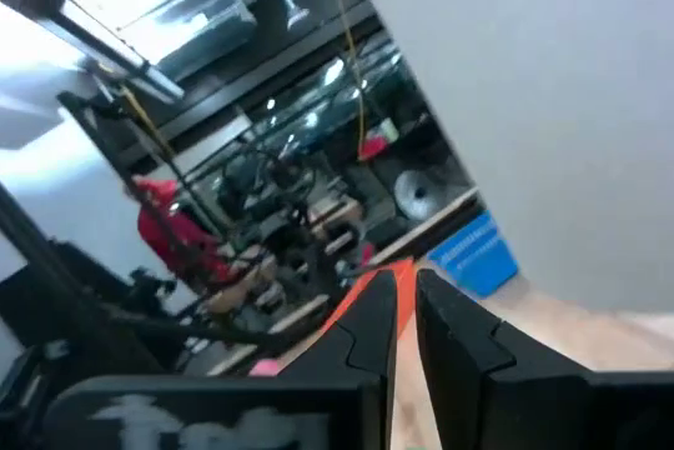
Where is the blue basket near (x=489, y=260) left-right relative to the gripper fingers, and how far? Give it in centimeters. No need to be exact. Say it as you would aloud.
Right thirteen centimetres

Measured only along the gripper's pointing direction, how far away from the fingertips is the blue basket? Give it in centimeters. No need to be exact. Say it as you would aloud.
Thirty-seven centimetres

